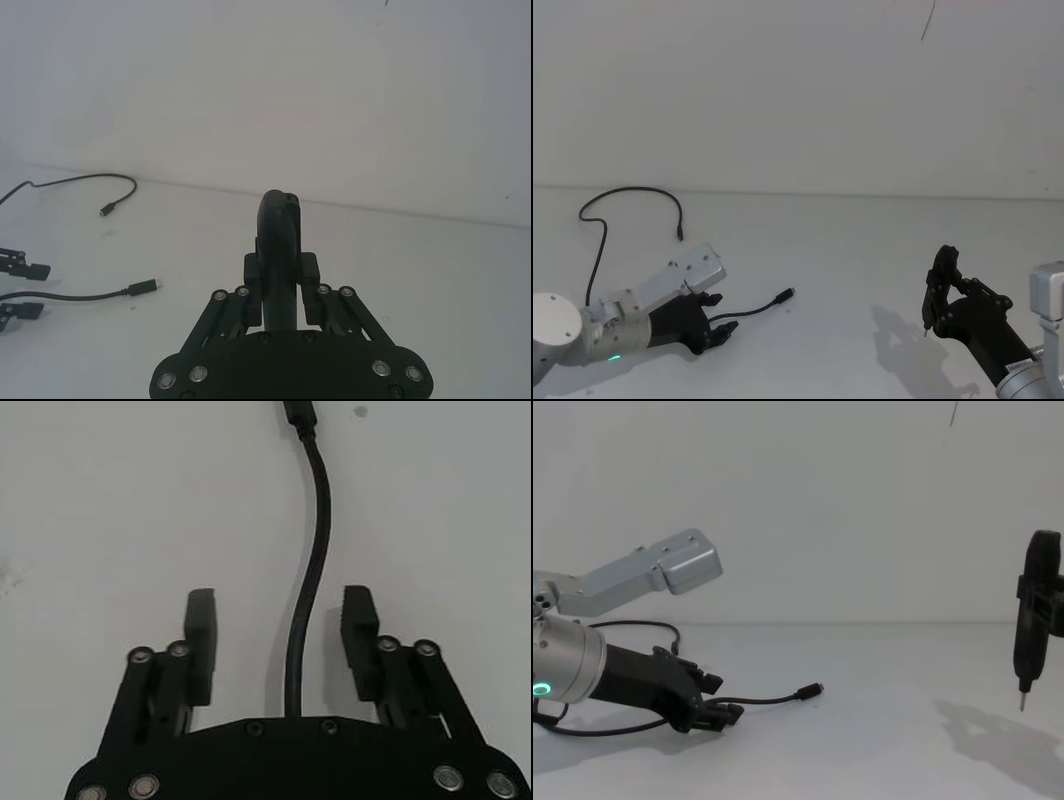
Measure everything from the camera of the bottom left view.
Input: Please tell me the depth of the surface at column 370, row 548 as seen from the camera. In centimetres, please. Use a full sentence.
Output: The depth of the surface at column 370, row 548 is 19.8 centimetres.
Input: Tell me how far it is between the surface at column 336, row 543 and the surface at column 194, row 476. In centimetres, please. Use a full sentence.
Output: A straight line from the surface at column 336, row 543 to the surface at column 194, row 476 would be 8.1 centimetres long.
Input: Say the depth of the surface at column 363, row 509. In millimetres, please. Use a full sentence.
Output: The surface at column 363, row 509 has a depth from the camera of 204 millimetres.
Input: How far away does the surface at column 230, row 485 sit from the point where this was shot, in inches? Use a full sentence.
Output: The estimated depth of the surface at column 230, row 485 from the camera is 9.1 inches.
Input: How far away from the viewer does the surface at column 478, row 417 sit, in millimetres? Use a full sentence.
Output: The z-distance from the camera to the surface at column 478, row 417 is 201 millimetres.
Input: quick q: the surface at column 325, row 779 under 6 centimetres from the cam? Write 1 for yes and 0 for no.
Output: 0
